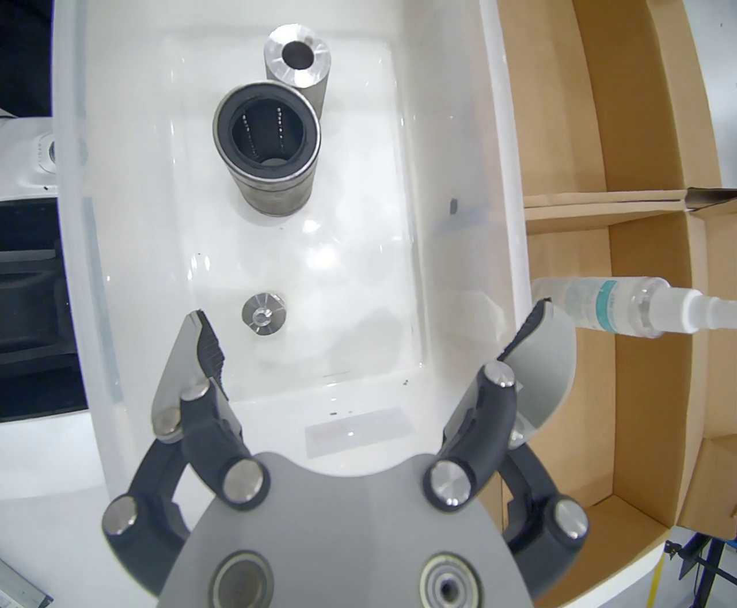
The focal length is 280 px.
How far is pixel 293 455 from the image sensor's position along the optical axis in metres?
0.214

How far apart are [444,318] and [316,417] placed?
0.410 feet

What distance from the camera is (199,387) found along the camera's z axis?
8.3 centimetres

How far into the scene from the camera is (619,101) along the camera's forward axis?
0.779 ft

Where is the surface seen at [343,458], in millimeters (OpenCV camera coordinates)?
(-13, 134, 222)

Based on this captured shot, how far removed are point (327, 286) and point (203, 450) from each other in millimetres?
151

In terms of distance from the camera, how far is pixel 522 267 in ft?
0.441

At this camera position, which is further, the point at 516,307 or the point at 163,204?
the point at 163,204

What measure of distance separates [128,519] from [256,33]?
277 millimetres

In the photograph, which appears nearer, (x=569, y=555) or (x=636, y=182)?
(x=569, y=555)

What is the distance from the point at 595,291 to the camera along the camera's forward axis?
0.608ft

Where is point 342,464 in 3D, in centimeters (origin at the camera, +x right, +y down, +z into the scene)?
(-1.3, 13.9, 22.2)

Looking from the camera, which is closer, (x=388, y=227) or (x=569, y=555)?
(x=569, y=555)

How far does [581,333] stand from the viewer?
0.867 ft

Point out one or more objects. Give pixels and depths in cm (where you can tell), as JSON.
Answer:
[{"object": "cardboard box", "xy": [650, 144], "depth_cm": 22.2}, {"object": "clear tray", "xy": [497, 171]}, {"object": "bearing", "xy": [266, 153], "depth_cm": 18.4}, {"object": "small metal disc", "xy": [263, 311]}]

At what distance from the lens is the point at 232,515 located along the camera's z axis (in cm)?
5.2

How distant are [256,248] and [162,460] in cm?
14.8

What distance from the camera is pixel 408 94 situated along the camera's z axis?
0.677ft
